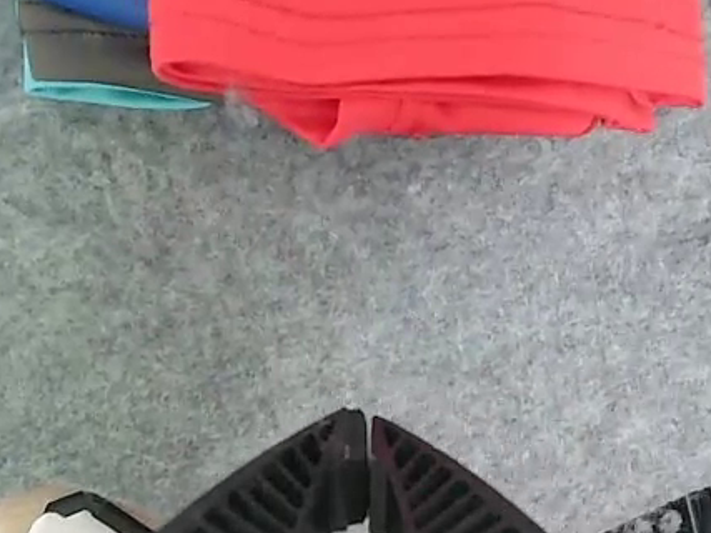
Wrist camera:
pixel (452,219) observed depth ... 0.262 metres
pixel (611,120) range from camera ... 0.194 metres
estimated depth of pixel (132,202) ... 0.242 metres
